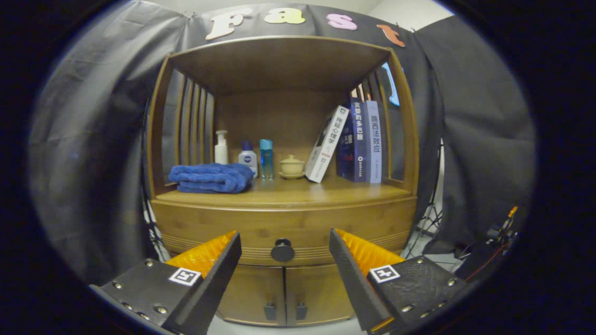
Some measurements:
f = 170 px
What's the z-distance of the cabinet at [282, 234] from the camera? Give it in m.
~0.27 meters
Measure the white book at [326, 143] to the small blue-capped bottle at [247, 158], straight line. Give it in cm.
~26 centimeters
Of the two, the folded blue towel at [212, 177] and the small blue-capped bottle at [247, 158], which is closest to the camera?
the folded blue towel
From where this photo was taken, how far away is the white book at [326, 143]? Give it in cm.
~47 centimeters
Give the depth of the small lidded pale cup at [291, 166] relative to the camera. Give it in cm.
~53 centimeters
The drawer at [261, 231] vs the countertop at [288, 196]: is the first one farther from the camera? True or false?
false
